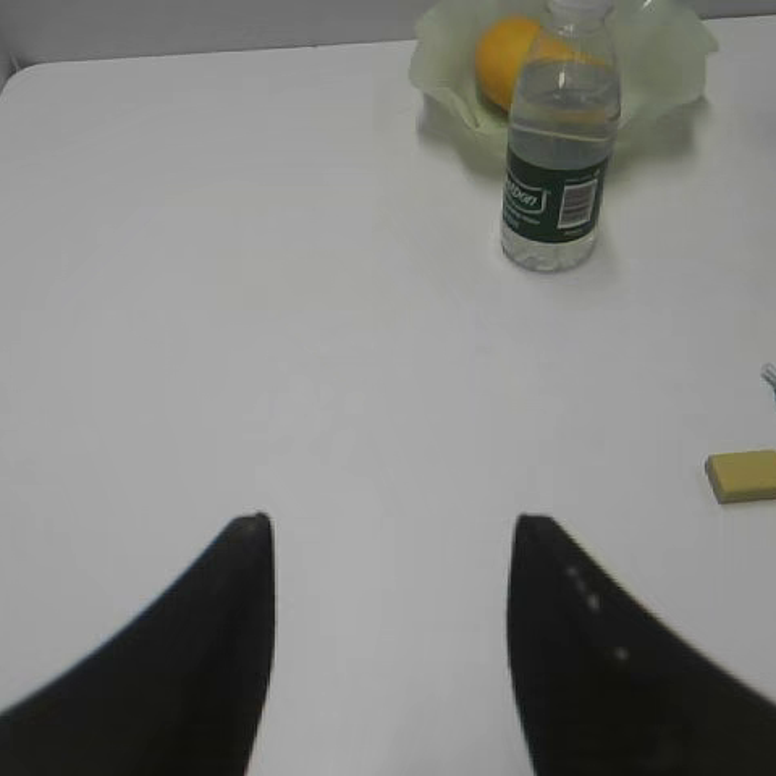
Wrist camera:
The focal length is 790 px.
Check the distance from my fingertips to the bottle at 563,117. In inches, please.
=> About 13.8 inches straight-line.
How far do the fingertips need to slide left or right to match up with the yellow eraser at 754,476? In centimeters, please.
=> 17.7 centimeters to the right, roughly.
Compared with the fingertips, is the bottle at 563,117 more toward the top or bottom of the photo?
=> The bottle at 563,117 is closer to the top edge than the fingertips.
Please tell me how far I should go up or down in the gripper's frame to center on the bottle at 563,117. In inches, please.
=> It's 1.8 inches up.
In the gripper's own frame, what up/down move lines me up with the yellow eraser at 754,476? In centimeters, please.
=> It's 11.1 centimeters down.
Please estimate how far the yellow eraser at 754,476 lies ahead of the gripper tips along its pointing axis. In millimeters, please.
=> 236 millimeters in the pointing direction.
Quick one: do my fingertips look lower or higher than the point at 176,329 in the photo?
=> The fingertips are lower in the photo.
